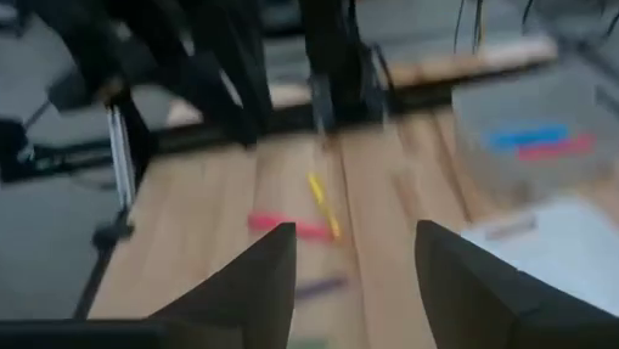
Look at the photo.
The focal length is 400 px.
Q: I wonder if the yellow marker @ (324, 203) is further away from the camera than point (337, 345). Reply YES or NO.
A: YES
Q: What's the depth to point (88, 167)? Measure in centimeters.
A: 72.4 cm
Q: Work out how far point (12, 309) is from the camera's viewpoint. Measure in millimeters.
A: 1593 mm
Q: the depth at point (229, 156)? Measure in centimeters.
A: 67.0 cm
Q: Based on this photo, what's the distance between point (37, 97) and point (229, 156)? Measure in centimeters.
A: 314.9 cm
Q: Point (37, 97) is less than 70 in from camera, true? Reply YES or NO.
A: NO
